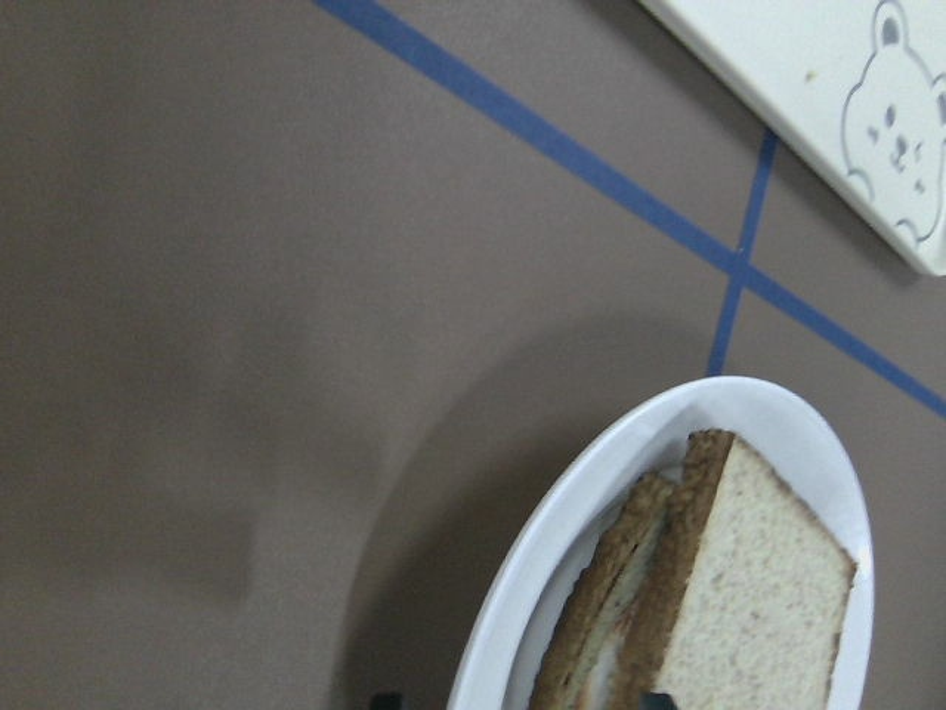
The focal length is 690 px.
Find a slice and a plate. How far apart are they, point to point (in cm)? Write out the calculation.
Slice: at (609, 583), depth ~ 22.2 cm
Plate: at (553, 548), depth ~ 20.5 cm
Gap in the image plane ~ 2.6 cm
Depth gap = 22.2 - 20.5 = 1.7 cm
Distance = sqrt(gap in the image plane**2 + depth gap**2) = sqrt(2.6**2 + 1.7**2) = 3.1 cm
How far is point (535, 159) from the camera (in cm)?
22.3
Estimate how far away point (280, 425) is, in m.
0.180
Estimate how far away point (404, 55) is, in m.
0.194
